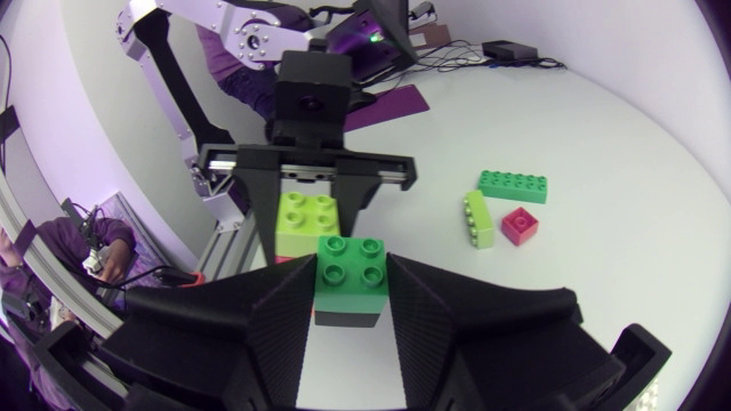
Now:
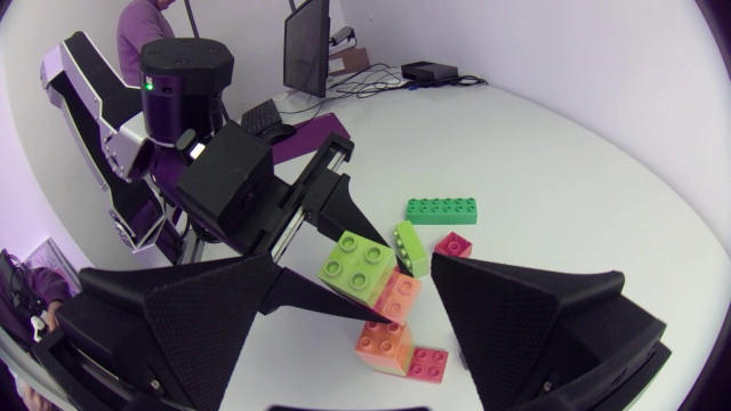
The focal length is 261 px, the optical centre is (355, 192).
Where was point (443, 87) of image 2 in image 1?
[523, 67]
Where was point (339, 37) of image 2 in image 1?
[419, 11]
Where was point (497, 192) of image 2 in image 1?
[568, 175]
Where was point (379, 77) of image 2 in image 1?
[460, 53]
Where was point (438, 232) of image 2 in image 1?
[506, 205]
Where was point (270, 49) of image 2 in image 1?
hidden
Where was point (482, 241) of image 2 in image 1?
[548, 220]
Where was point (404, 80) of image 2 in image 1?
[485, 58]
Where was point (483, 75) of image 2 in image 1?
[563, 59]
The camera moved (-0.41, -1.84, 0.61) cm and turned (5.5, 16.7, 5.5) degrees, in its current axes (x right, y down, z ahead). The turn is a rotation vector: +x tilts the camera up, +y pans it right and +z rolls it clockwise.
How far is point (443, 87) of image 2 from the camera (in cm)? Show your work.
Match in image 1: (523, 67)
Lens distortion: too large to triangulate
Depth ≈ 81.5 cm
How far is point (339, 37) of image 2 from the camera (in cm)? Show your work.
Match in image 1: (419, 11)
Lens distortion: too large to triangulate
Depth ≈ 103.2 cm
